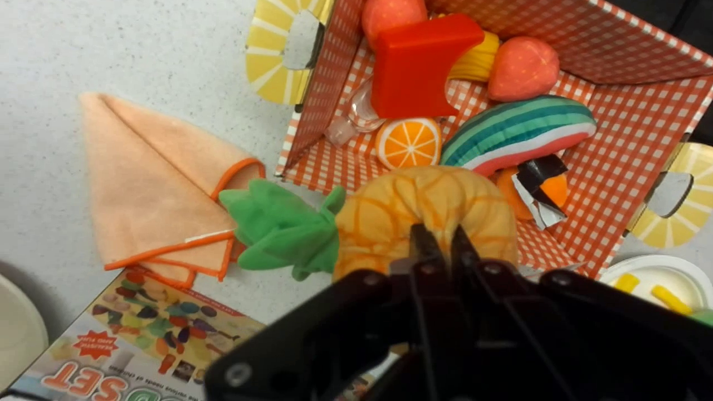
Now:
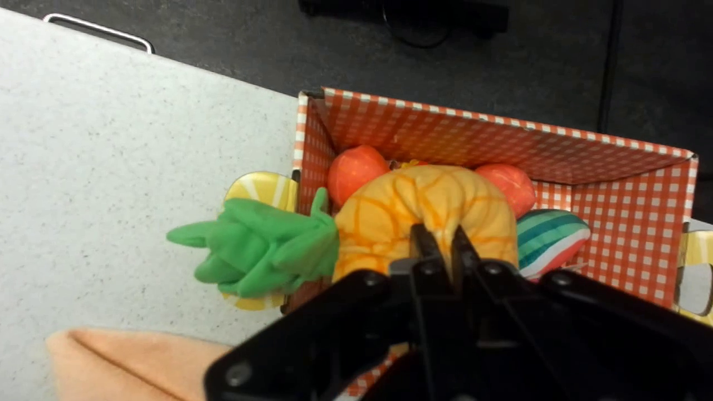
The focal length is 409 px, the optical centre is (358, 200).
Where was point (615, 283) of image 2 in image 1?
[599, 178]
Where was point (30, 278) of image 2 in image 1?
[69, 37]
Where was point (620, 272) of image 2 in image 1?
[608, 169]
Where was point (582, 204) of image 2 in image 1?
[599, 103]
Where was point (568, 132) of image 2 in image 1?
[612, 10]
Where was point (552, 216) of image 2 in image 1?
[567, 103]
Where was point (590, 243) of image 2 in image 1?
[591, 141]
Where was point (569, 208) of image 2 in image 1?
[585, 105]
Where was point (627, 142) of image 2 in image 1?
[666, 37]
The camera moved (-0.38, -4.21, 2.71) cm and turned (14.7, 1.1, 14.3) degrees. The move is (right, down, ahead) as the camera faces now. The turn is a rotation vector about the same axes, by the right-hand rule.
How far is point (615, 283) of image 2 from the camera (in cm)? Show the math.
Same point in image 1: (599, 178)
Lens distortion: small
Without the rotation = (599, 178) rotated by (-14.7, -1.1, -14.3) degrees = (589, 225)
Disparity in y = 225 - 283 = -58 px
Pixels from centre = 225 - 200 = 25 px
Depth = (focal length × move down - pixels from centre × move ahead) / disparity = (409 × (-4.21) - 25 × 2.71) / (-58) = (-1721.89 - 67.75) / (-58) = -1789.64 / (-58) = 30.9 cm
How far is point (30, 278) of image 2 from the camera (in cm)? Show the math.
Same point in image 1: (69, 37)
Lens distortion: small
Without the rotation = (69, 37) rotated by (-14.7, -1.1, -14.3) degrees = (52, 220)
Disparity in y = 220 - 278 = -58 px
Pixels from centre = 220 - 200 = 20 px
Depth = (focal length × move down - pixels from centre × move ahead) / disparity = (409 × (-4.21) - 20 × 2.71) / (-58) = (-1721.89 - 54.2) / (-58) = -1776.09 / (-58) = 30.6 cm
